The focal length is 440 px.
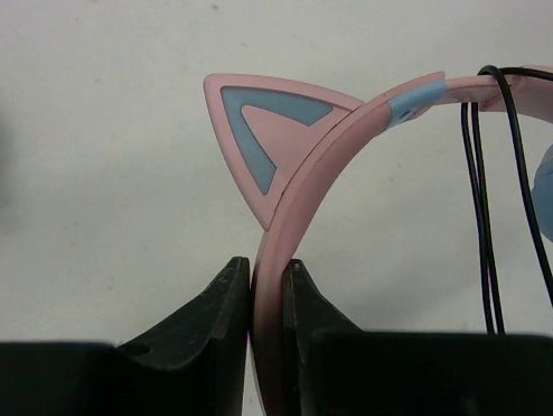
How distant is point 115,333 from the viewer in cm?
32.8

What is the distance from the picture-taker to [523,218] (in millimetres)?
405

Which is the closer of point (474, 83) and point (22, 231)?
point (474, 83)

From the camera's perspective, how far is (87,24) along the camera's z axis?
391mm

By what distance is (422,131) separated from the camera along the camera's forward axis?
413mm

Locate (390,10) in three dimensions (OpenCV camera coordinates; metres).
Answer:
(0.115, -0.199, 0.444)

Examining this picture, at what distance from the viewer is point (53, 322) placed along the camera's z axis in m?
0.324

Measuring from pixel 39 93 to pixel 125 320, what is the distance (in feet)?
0.664

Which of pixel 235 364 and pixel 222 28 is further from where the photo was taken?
pixel 222 28

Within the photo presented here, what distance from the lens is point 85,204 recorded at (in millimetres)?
350

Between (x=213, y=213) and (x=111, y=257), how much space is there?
0.284ft

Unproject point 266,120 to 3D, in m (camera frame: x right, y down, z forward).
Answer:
(-0.003, -0.028, 0.142)

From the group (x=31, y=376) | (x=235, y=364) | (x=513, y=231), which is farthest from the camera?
(x=513, y=231)

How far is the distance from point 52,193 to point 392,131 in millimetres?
298

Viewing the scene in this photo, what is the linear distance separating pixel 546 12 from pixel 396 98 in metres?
0.453

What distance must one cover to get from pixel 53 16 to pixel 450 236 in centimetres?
40.2

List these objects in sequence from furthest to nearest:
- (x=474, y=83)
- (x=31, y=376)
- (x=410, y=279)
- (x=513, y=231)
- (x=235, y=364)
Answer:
1. (x=513, y=231)
2. (x=410, y=279)
3. (x=474, y=83)
4. (x=235, y=364)
5. (x=31, y=376)

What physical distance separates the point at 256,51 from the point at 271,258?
32.4 centimetres

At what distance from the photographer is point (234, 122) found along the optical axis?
0.142m

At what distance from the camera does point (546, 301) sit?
386 mm

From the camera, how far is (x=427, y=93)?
5.94 inches

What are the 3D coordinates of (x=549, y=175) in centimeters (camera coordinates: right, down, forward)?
(10.8, -1.3, 17.1)

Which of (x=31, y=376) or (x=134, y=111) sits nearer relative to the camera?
(x=31, y=376)
